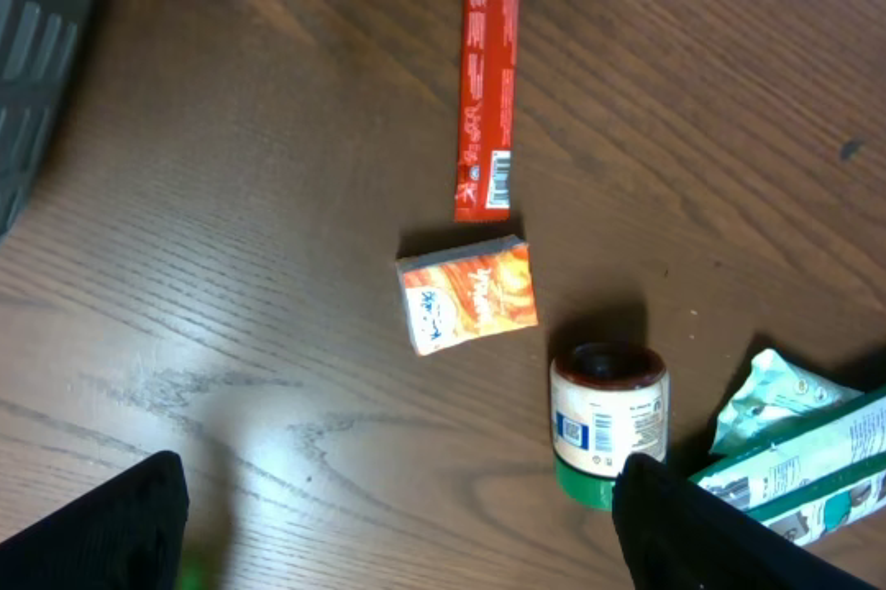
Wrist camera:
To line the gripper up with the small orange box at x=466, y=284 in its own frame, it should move 3.9 cm to the right and 5.1 cm down.
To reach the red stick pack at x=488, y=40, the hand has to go right.
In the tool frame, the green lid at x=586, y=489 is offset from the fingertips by 11.6 cm to the right, 17.4 cm down and 16.6 cm forward.
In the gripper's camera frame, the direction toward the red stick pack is up.
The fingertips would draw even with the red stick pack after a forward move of 24.1 cm.
